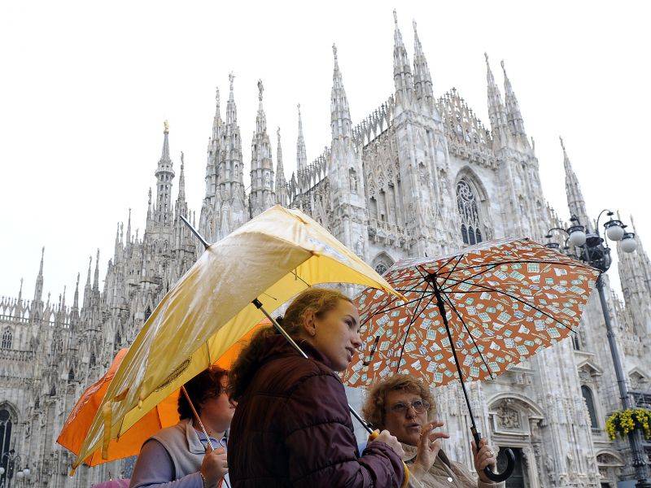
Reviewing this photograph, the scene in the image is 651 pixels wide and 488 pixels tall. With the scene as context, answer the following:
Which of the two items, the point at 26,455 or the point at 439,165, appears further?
the point at 26,455

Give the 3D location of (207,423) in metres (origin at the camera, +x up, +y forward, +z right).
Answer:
(-0.99, 3.22, -0.65)

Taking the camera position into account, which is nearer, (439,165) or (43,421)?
(439,165)

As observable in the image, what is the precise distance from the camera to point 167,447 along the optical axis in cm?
291

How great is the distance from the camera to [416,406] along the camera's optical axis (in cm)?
331

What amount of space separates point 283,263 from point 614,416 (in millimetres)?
17961

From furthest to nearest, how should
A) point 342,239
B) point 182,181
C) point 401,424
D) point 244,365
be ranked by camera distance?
point 182,181 > point 342,239 > point 401,424 > point 244,365

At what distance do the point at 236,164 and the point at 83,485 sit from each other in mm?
17451

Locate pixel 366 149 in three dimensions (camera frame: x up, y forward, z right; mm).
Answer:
(4246, 26156, 1840)

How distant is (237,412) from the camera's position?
2.20 metres

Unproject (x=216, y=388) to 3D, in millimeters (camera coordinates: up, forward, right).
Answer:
(-809, 3270, -608)

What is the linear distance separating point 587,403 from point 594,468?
4411 mm

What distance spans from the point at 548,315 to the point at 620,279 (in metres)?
30.9

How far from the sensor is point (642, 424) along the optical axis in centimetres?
1505

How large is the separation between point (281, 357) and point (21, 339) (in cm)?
4821

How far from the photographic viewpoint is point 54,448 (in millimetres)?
30719

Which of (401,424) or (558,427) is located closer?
(401,424)

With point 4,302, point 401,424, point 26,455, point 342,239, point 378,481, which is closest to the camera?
point 378,481

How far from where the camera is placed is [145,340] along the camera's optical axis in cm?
265

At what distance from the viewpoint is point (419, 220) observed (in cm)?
2195

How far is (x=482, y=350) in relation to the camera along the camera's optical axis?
4711mm

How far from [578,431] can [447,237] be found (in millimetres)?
9303

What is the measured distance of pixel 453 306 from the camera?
4586 millimetres
